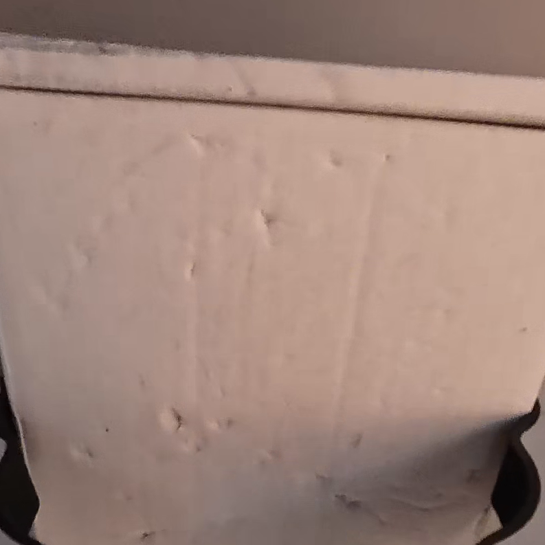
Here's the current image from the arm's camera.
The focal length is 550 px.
Where along the depth axis is the spot at pixel x=161, y=45, counting from the camera? In cm, please.

14.0

The spot at pixel x=416, y=136 and the white mailer box at x=282, y=357: distance? In cm, please.

4.2

For this image, determine the depth of the white mailer box at x=282, y=357. In cm, please.

10.1

Need to know if the spot at pixel x=47, y=9 is further from the camera than the spot at pixel x=404, y=425. (yes/no)

yes

depth from camera for the spot at pixel x=340, y=125
In cm, please.

9.0

Which is further into the scene, the spot at pixel x=51, y=16 or the spot at pixel x=416, y=136?

spot at pixel x=51, y=16

What's the distance from my viewpoint to the spot at pixel x=112, y=193? In cm, please.

9.4

